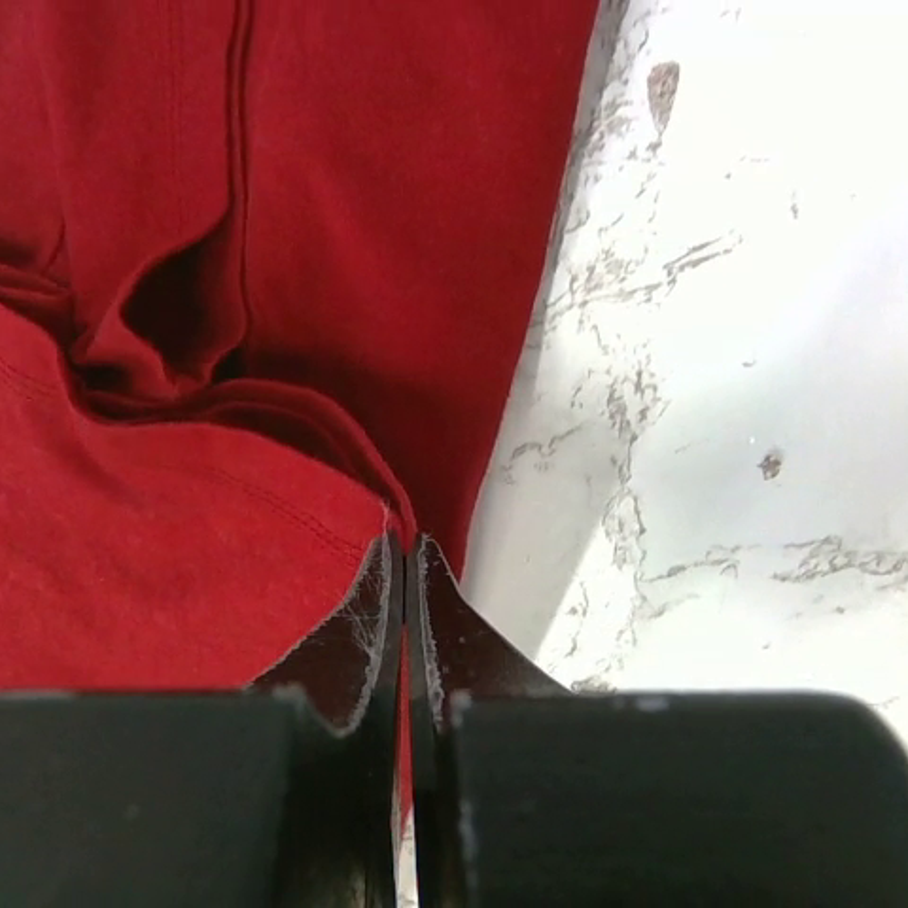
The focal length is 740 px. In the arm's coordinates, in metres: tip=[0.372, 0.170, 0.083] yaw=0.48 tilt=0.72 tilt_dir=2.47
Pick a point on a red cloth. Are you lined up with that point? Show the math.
Red cloth: at (182, 269)
Going straight down, the gripper lands at: (483, 483)
Error right in the image ~ -0.091 m
Error up in the image ~ 0.060 m
Image right, in the arm's axes = (cos(yaw), sin(yaw)) = (cos(0.48), sin(0.48)) = (0.887, 0.462)
Image up, in the arm's axes = (-sin(yaw), cos(yaw)) = (-0.462, 0.887)
Move = error right * image right + error up * image up = -0.091 * (0.887, 0.462) + 0.060 * (-0.462, 0.887) = (-0.108, 0.011) m
New position = tip + move = (0.372, 0.170) + (-0.108, 0.011) = (0.264, 0.181) m
Distance to move = sqrt((-0.108)**2 + 0.011**2) = 0.109 m
Lined up (within 0.02 m)? 0.109 >= 0.02, so no
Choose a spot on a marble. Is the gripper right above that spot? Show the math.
Marble: at (753, 487)
Going straight down, the gripper lands at: (483, 483)
Error right in the image ~ 0.069 m
Error up in the image ~ 0.003 m
Image right, in the arm's axes = (cos(yaw), sin(yaw)) = (cos(0.48), sin(0.48)) = (0.887, 0.462)
Image up, in the arm's axes = (-sin(yaw), cos(yaw)) = (-0.462, 0.887)
Move = error right * image right + error up * image up = 0.069 * (0.887, 0.462) + 0.003 * (-0.462, 0.887) = (0.060, 0.035) m
New position = tip + move = (0.372, 0.170) + (0.060, 0.035) = (0.432, 0.205) m
Distance to move = sqrt(0.060**2 + 0.035**2) = 0.069 m
Lined up (within 0.02 m)? 0.069 >= 0.02, so no
